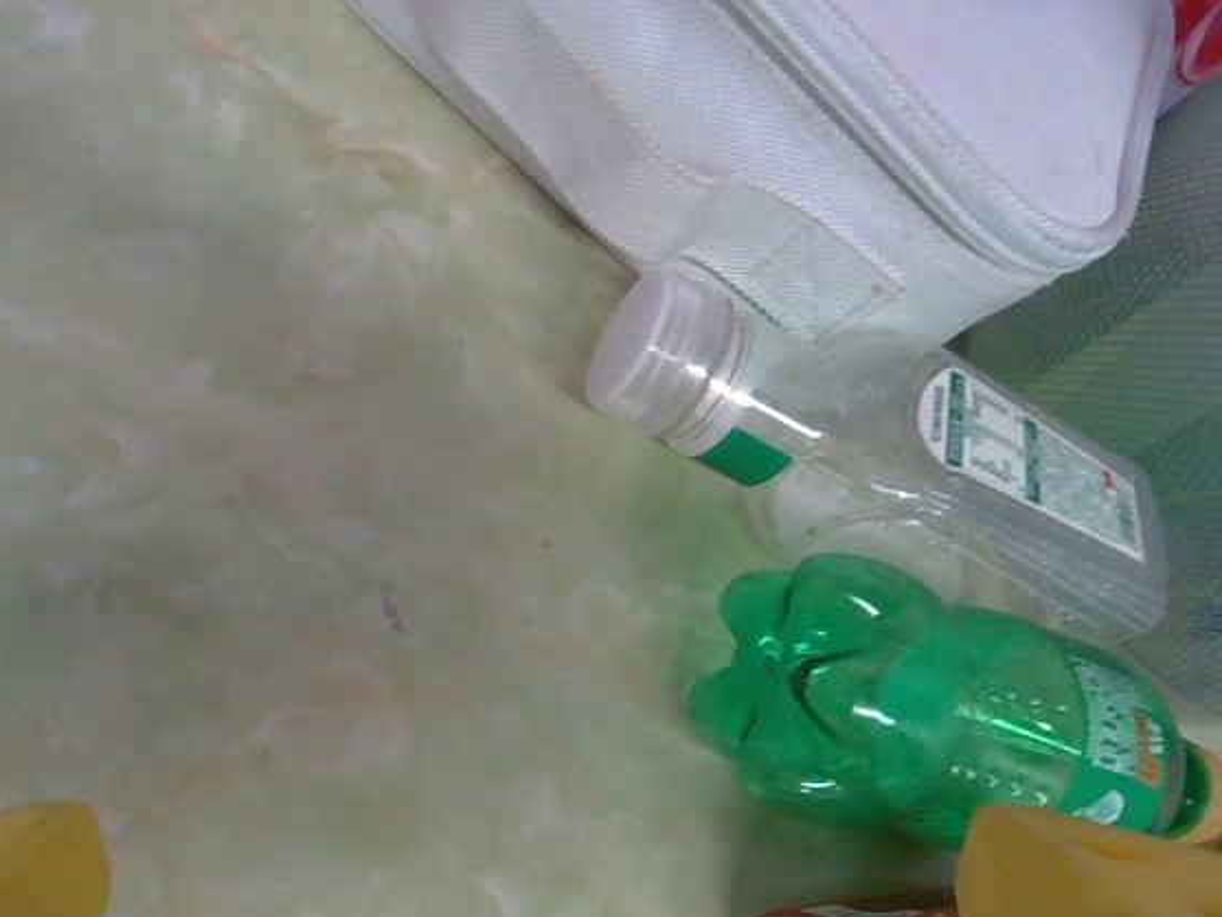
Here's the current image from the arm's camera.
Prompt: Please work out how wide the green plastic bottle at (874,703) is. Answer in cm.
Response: 5.5 centimetres

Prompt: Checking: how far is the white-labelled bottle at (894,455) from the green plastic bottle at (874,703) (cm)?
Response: 6.6 centimetres

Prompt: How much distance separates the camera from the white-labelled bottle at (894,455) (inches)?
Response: 8.3 inches

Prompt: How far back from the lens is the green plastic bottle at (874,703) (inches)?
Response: 6.9 inches

